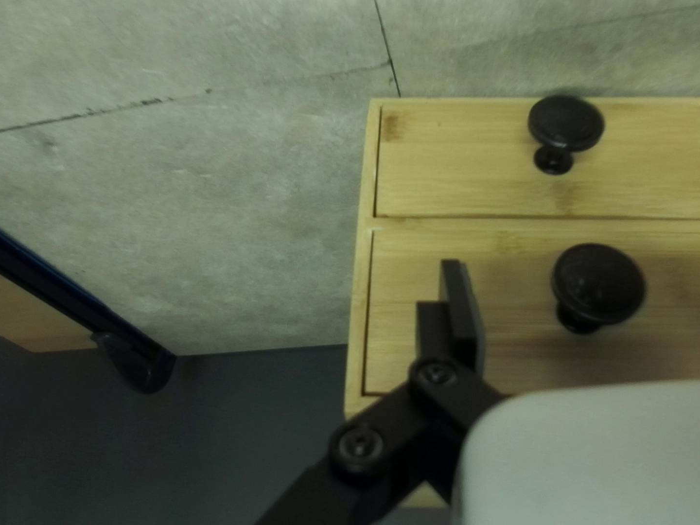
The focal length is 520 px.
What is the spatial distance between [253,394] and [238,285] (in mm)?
166

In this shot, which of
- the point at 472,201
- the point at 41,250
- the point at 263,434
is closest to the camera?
the point at 472,201

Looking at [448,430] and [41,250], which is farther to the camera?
[41,250]

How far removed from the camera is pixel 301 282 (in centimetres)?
42.8

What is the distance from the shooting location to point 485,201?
0.706ft

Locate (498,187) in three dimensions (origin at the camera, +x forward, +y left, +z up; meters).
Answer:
(0.218, -0.064, 0.032)

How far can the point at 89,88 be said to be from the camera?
0.278 meters

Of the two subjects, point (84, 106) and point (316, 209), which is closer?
point (84, 106)

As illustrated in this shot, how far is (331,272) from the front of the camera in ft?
1.350

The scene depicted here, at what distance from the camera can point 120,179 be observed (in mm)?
338

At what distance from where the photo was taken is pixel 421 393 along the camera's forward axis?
0.102 metres

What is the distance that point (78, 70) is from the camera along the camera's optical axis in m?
0.269

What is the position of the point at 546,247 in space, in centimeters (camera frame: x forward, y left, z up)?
(19.9, -7.7, 0.6)

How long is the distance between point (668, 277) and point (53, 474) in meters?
0.620

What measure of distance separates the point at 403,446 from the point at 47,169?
320 mm

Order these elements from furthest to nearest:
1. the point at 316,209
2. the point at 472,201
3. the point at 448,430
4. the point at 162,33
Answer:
the point at 316,209 → the point at 162,33 → the point at 472,201 → the point at 448,430

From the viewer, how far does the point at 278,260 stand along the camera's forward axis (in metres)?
0.403

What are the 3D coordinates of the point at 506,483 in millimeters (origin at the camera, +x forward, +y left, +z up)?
(67, -21, -29)

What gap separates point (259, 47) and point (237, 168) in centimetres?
8.8

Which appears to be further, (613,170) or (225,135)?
(225,135)

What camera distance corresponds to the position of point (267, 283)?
43.2 cm

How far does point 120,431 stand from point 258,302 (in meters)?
0.249

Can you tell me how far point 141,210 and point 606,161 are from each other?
29.0 centimetres
